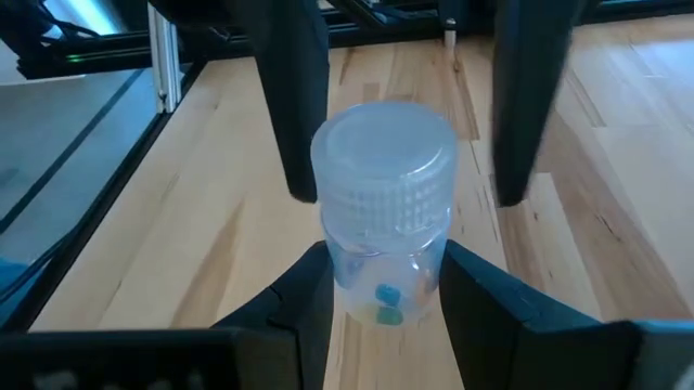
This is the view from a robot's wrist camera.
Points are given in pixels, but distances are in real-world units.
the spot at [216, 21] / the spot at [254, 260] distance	17.5 cm
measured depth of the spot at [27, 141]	39.4 cm
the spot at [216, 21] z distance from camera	10.5 cm
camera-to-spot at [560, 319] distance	6.1 cm
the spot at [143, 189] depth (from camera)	31.3 cm
